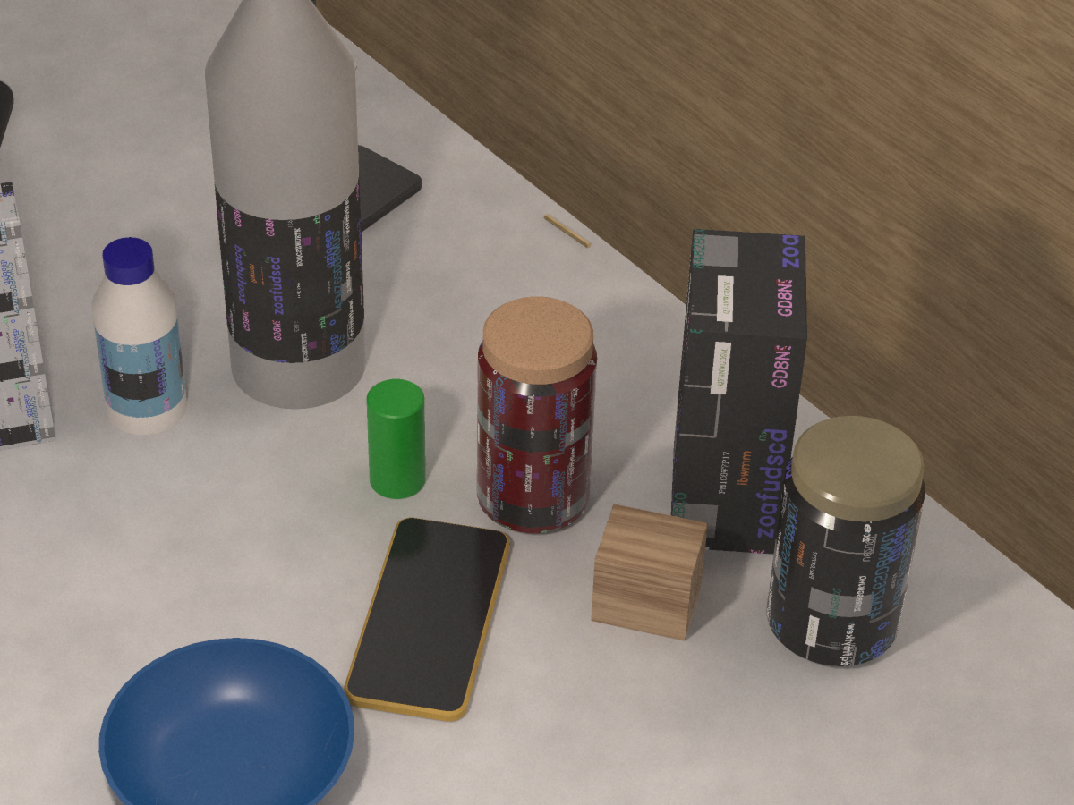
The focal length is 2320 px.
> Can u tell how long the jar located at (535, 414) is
0.15 m
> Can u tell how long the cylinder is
0.08 m
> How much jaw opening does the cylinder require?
0.03 m
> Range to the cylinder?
1.39 m
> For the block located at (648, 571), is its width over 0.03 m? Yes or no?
yes
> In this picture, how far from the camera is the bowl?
1.29 m
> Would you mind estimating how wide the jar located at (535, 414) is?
0.07 m
